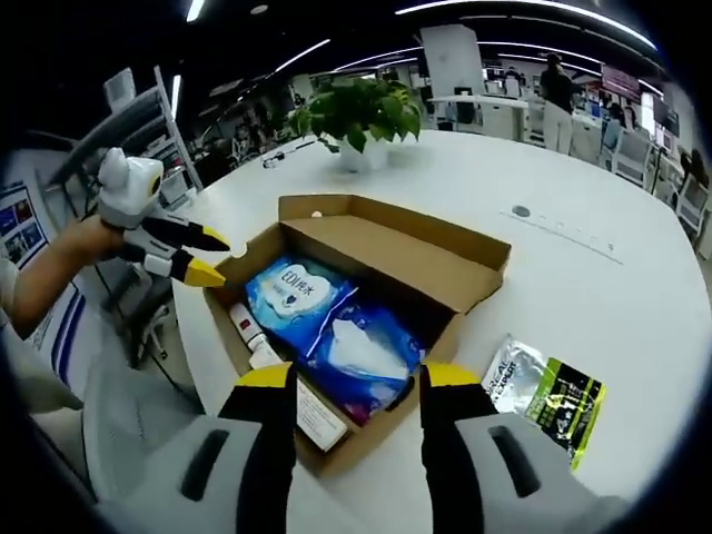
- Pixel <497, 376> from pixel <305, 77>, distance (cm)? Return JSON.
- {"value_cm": 701.6}
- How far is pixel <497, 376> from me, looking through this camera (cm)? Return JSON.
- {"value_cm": 18.7}
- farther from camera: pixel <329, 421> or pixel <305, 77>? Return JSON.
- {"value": "pixel <305, 77>"}
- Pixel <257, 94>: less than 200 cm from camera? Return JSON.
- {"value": false}
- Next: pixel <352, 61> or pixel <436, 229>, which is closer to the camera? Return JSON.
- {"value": "pixel <436, 229>"}
